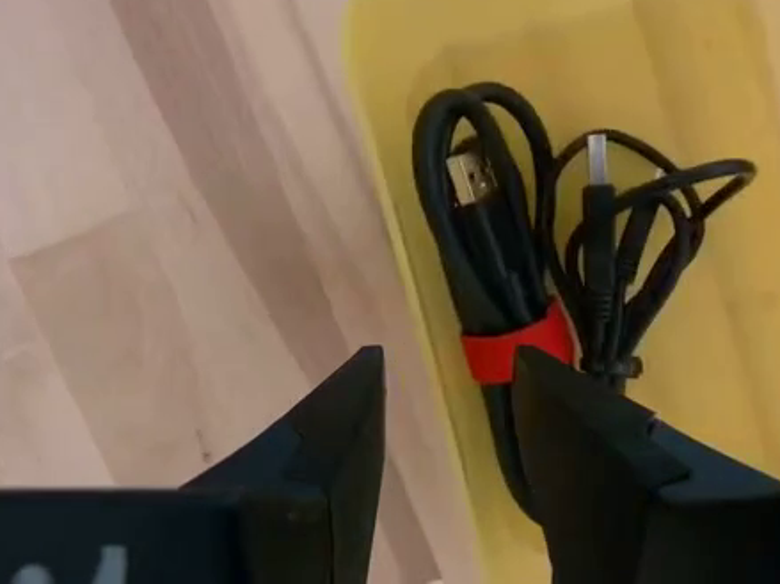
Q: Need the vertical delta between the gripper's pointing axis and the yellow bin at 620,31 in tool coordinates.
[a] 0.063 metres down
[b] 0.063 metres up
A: b
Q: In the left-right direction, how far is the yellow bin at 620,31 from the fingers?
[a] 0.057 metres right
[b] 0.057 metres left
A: a
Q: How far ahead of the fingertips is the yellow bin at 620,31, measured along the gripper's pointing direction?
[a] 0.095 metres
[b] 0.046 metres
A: a
